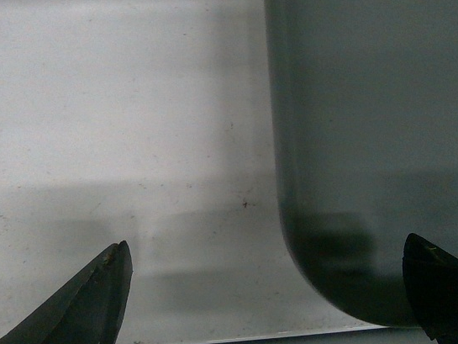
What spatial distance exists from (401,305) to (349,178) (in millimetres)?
44

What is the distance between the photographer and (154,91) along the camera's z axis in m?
0.128

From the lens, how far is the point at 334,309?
0.108 m

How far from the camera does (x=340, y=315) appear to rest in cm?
10.7

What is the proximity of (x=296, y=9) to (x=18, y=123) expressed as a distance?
11.0cm

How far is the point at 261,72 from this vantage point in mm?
122

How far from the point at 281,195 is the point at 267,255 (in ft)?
0.068

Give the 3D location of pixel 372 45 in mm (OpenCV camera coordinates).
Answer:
(56, -50, 131)

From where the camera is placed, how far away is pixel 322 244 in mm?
112

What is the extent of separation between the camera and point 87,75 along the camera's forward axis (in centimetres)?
12.9

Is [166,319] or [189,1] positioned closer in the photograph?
[166,319]

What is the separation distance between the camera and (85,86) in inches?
5.04

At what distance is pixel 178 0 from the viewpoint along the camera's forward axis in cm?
13.6

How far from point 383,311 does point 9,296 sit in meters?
0.119

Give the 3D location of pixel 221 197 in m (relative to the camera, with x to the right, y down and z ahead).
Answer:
(-0.003, 0.009, 0.115)

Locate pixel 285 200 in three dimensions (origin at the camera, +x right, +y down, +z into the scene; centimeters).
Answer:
(1.9, 1.0, 11.6)

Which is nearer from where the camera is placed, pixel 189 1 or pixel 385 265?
pixel 385 265

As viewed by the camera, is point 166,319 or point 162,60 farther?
point 162,60

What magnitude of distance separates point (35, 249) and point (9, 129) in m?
0.045

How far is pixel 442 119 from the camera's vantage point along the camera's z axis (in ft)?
0.405

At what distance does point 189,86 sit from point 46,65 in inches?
2.18
